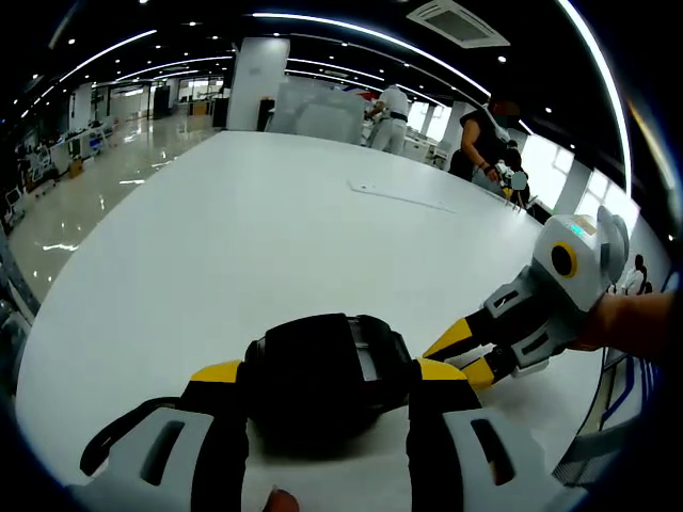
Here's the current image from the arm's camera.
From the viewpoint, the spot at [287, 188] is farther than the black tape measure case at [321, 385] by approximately 32 centimeters.
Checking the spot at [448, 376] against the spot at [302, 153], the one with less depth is the spot at [448, 376].
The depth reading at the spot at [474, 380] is 13 centimeters.
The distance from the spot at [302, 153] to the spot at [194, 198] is 42 centimeters.
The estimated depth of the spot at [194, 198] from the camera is 30 centimeters.
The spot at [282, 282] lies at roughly 22 centimeters from the camera.
